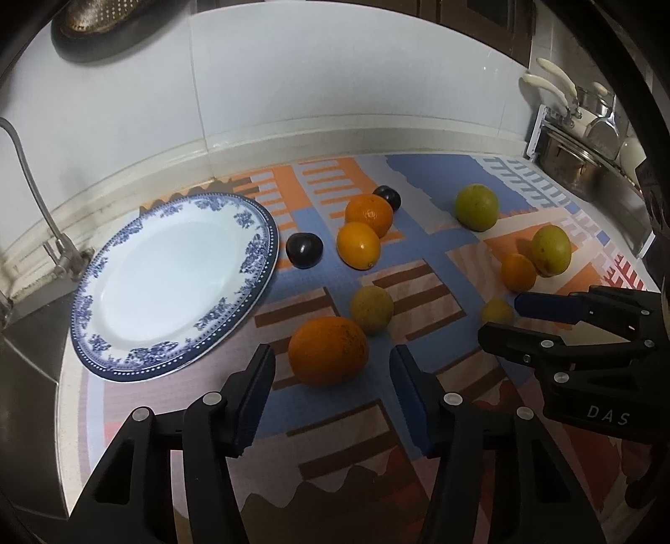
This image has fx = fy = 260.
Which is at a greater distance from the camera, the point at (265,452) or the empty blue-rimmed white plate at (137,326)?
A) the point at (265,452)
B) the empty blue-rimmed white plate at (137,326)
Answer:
B
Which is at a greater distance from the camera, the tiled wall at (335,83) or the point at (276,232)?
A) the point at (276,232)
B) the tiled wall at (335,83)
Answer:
B
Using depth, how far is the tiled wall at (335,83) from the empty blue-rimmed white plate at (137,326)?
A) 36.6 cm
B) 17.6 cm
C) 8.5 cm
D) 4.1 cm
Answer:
A
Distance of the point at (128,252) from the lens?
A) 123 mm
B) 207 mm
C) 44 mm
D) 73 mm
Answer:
B
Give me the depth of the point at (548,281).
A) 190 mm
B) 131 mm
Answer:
A
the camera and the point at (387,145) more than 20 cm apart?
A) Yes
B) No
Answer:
A
